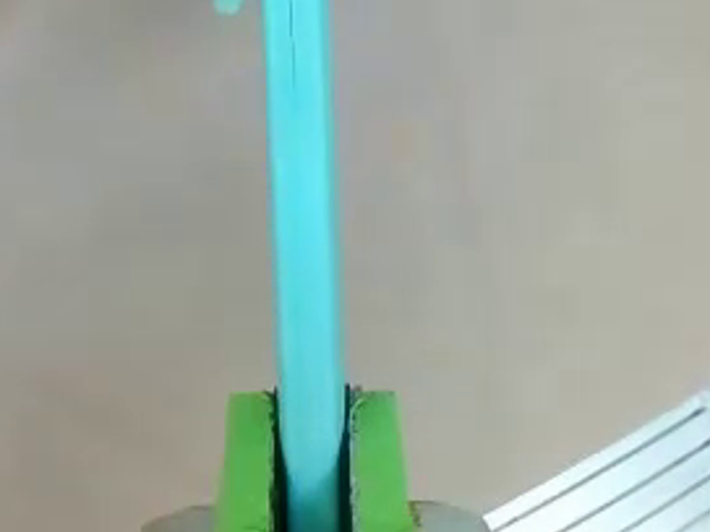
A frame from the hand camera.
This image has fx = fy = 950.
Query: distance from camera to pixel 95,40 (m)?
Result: Approximately 0.413 metres.
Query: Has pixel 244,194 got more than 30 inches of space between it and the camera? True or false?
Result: False
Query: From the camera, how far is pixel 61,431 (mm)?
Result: 445 millimetres or so.
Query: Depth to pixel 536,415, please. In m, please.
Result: 0.502 metres from the camera.
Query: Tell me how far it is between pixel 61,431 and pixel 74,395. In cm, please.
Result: Somewhere around 2.0 centimetres.
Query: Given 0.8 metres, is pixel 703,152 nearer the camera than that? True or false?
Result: True
